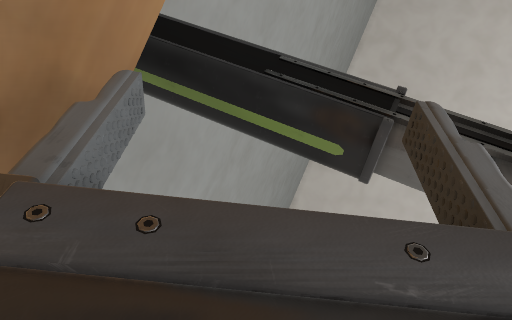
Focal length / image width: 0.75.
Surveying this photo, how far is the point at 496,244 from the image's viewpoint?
76mm

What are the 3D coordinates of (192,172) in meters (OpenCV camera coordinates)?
(-0.370, 0.073, 2.255)

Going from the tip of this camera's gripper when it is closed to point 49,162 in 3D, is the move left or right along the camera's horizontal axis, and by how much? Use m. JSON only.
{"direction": "left", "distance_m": 0.064}

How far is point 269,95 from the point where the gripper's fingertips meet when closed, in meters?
0.430

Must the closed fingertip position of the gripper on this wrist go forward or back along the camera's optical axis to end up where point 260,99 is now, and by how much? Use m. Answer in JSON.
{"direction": "forward", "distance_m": 0.428}

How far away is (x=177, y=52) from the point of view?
638 mm

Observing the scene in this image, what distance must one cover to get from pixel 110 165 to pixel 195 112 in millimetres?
547

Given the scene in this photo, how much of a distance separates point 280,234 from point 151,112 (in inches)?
64.79

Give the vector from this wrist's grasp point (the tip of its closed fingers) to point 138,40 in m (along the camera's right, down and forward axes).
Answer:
(-0.071, -0.041, 0.043)

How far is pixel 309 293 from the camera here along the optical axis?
6.4 cm

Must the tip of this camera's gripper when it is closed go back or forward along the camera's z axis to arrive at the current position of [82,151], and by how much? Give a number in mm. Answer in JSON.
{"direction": "back", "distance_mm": 52}

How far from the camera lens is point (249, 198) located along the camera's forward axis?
366.0 centimetres

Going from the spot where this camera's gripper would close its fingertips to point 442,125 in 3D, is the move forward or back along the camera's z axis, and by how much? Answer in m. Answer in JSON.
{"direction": "back", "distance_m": 0.022}

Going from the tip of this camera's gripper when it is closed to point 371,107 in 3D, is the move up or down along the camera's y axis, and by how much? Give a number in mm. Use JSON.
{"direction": "up", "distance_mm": 54}

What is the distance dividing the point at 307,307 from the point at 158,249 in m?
0.027

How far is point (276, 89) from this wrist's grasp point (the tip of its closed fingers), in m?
0.433

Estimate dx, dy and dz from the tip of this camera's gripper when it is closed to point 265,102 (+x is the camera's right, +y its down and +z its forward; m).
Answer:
(0.006, -0.065, 0.426)

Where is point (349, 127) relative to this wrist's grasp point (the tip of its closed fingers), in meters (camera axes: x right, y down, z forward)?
(0.124, -0.024, 0.388)

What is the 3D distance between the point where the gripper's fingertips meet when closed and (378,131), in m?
0.403

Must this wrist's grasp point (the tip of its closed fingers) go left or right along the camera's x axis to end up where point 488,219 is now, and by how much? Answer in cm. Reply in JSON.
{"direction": "right", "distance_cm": 5.3}
